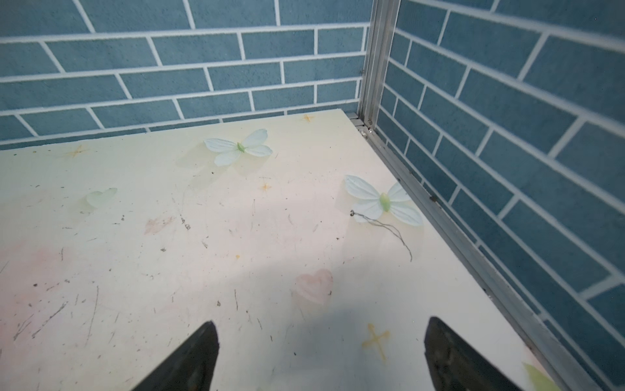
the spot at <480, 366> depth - 6.7 centimeters.
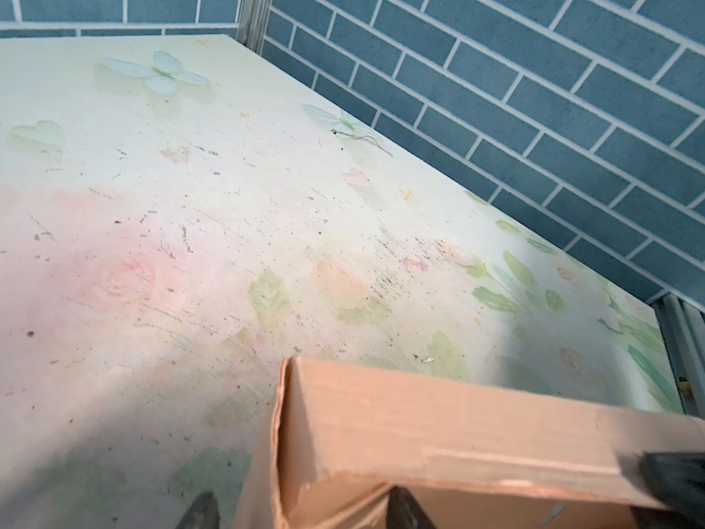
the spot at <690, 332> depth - 52.2 centimeters.
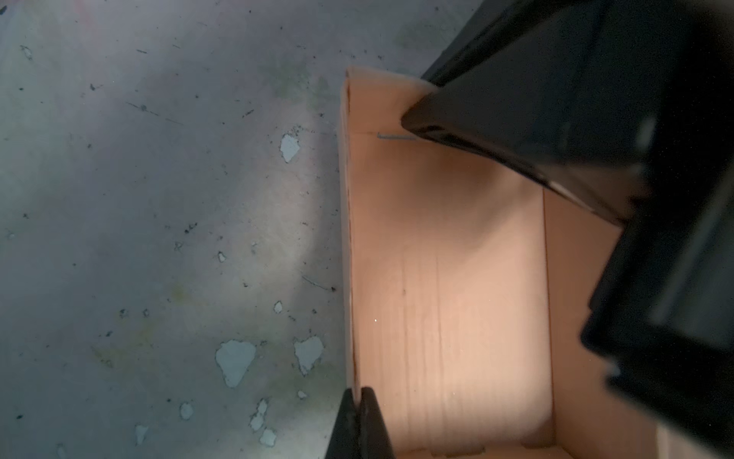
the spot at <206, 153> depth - 12.8 centimeters.
